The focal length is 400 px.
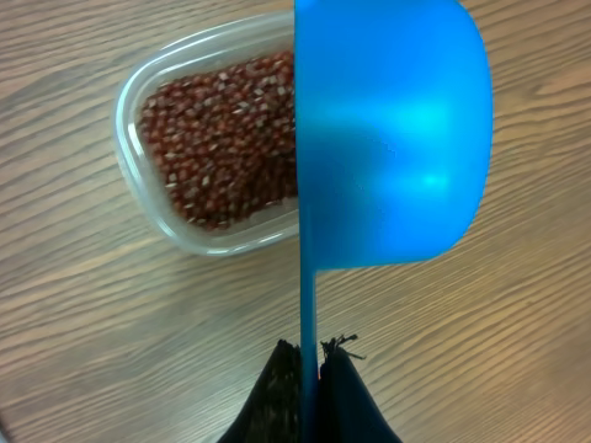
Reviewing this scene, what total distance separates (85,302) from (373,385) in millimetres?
237

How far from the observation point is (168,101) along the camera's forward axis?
22.9cm

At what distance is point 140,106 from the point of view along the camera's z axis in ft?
0.721

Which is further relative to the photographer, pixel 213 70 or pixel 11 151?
pixel 11 151

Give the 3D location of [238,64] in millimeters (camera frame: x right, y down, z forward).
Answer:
(-35, -96, 246)

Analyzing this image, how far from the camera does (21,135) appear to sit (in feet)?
0.862

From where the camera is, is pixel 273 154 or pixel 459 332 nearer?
pixel 273 154

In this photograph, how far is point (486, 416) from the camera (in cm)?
37.5

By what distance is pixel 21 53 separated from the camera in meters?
0.257

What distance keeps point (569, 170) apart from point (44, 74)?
0.431m

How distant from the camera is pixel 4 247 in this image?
26.9 centimetres

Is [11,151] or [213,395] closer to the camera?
[11,151]

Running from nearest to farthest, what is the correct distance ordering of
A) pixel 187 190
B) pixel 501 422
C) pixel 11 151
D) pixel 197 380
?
pixel 187 190 < pixel 11 151 < pixel 197 380 < pixel 501 422

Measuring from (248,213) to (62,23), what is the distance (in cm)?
16.7

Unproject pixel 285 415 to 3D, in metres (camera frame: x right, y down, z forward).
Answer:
(-0.002, 0.030, 0.061)

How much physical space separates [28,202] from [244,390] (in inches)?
8.00

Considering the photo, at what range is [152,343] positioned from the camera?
298mm

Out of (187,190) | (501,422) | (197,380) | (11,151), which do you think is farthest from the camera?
(501,422)

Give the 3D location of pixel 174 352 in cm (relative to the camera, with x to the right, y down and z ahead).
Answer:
(-8.9, 9.7, 30.2)

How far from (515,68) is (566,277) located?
20.8 cm

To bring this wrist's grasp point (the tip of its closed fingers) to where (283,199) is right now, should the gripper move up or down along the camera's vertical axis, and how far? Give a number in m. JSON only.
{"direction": "up", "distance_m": 0.049}

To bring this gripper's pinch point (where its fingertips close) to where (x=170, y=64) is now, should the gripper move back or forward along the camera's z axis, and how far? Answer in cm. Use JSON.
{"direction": "forward", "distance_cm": 11.8}

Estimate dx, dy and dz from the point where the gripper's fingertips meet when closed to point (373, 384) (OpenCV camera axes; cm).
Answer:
(6.2, 10.7, 24.8)

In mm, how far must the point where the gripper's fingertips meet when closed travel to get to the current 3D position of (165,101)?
186

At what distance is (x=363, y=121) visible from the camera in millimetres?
90

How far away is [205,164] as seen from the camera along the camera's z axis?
0.245m

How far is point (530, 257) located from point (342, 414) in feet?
1.210
